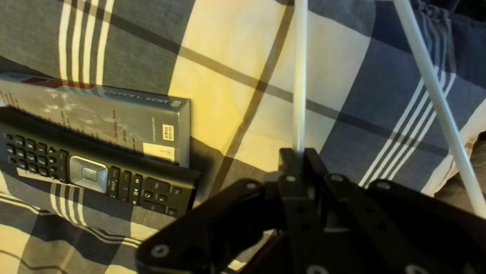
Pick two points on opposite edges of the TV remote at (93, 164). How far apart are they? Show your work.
Physical span: about 4.4 cm
Opposite edges: (85, 187), (101, 142)
Apparent span = sqrt((101 - 85)^2 + (187 - 142)^2) = 48 px
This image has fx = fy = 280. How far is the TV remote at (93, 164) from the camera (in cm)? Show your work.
Distance from the camera = focal length * physical span / apparent span = 280 * 4.4 / 48 = 25.7 cm
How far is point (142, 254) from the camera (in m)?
0.081
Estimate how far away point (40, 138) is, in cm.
23.6
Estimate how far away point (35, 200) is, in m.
0.341
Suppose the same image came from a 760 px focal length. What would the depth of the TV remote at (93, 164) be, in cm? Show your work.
Distance from the camera = focal length * physical span / apparent span = 760 * 4.4 / 48 = 69.7 cm
